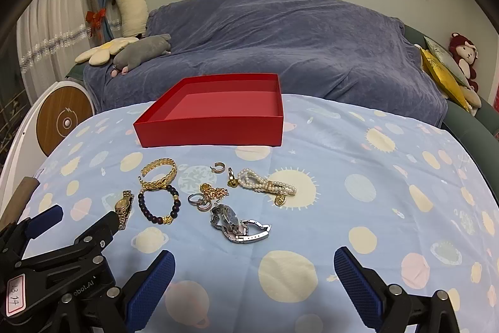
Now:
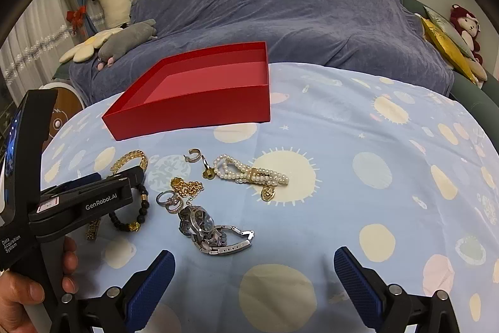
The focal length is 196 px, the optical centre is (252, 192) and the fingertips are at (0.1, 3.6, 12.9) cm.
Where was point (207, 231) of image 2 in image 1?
[234, 224]
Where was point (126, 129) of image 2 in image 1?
[154, 139]
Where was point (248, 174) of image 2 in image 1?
[266, 185]
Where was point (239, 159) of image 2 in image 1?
[258, 174]
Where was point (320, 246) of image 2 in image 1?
[320, 239]
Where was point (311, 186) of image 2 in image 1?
[312, 197]
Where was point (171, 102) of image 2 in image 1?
[201, 121]
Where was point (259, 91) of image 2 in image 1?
[273, 121]
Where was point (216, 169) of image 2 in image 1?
[240, 179]
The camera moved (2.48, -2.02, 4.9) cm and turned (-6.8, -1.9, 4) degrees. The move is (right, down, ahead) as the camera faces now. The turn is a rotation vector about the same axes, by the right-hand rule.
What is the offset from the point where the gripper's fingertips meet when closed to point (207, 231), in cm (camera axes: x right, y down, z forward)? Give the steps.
Same point in image 1: (234, 224)
Lens distortion: small
With the camera's turn undone = (234, 224) rotated by (6.8, 1.9, -4) degrees = (242, 201)
Disparity in x = 242 - 207 = 35 px
Pixels from centre = 242 - 252 = -10 px
Depth = (focal length * move right - pixels from centre * move ahead) / disparity = (196 * 2.48 - (-10) * 4.9) / 35 = (486.08 - (-49)) / 35 = 535.08 / 35 = 15.3 cm
Right of the camera = (x - centre x) * depth / focal length = (207 - 252) * 15.3 / 196 = -3.5 cm
Down from the camera = (y - centre y) * depth / focal length = (231 - 192) * 15.3 / 196 = 3.0 cm
From the fingertips = (right, down, depth) - fingertips = (-3.5, 3.0, 15.3) - (0.1, 3.6, 12.9) = (-3.6, -0.6, 2.4) cm
Between the fingers? no
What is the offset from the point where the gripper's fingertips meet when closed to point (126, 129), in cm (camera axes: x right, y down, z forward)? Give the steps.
Same point in image 1: (154, 139)
Lens distortion: too large to triangulate
Depth by eye ~ 22.9 cm
Right of the camera ~ -18.3 cm
Down from the camera ~ -9.1 cm
From the fingertips = (right, down, depth) - fingertips = (-18.3, -9.1, 22.9) - (0.1, 3.6, 12.9) = (-18.4, -12.7, 10.0) cm
Between the fingers? no
